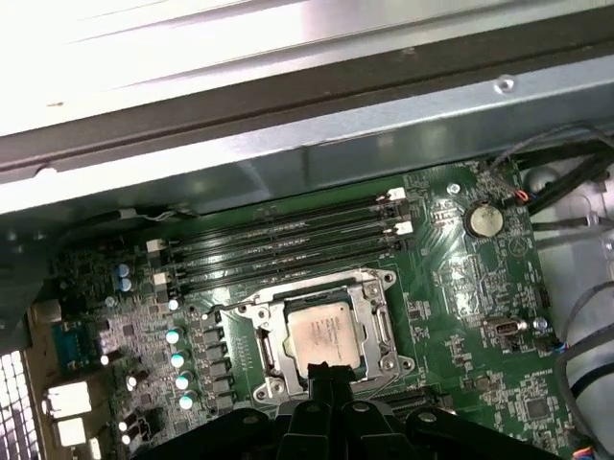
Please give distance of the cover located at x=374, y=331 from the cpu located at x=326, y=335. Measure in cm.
3.0 cm

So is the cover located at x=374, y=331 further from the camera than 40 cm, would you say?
no

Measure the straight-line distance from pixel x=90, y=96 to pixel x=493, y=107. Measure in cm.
27.3 cm

